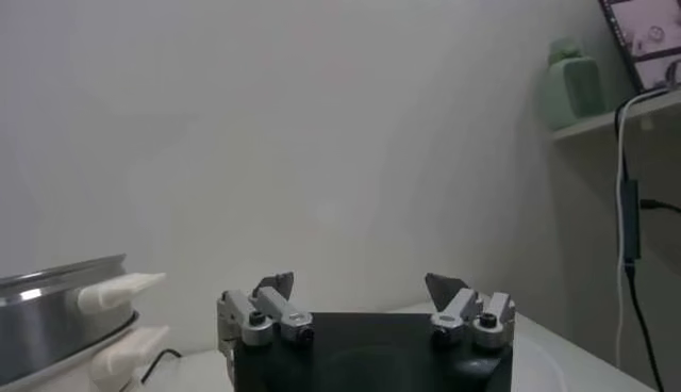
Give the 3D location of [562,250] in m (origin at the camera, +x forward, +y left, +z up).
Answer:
(0.728, -0.459, -0.112)

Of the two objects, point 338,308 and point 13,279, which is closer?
point 13,279

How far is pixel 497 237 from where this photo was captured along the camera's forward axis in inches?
28.36

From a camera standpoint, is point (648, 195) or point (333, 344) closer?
point (333, 344)

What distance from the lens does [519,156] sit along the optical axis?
28.65 inches

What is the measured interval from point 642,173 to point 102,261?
941 millimetres

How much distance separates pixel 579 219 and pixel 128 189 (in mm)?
928

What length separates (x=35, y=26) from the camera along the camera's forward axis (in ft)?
2.235

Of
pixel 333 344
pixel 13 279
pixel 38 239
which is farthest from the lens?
pixel 38 239

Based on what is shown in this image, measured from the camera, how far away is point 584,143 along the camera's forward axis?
734 millimetres

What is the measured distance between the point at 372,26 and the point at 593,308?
2.451ft

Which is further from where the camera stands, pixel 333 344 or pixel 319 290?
pixel 319 290

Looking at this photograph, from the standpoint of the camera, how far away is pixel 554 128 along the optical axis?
72.3cm

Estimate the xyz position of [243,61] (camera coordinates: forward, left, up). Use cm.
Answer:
(68.8, 20.1, 27.0)

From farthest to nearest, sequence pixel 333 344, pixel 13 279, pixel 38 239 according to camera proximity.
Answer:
pixel 38 239 > pixel 13 279 > pixel 333 344

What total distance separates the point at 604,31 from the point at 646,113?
0.323 metres

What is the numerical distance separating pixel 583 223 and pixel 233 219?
28.63 inches

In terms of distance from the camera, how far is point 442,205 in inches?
28.06

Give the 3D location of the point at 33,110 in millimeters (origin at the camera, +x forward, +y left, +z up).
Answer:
(677, 609, 171)

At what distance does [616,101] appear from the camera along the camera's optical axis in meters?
0.740

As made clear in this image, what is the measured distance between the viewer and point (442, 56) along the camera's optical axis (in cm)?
71.8

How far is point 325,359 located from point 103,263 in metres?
0.307

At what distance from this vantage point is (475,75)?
2.376 ft
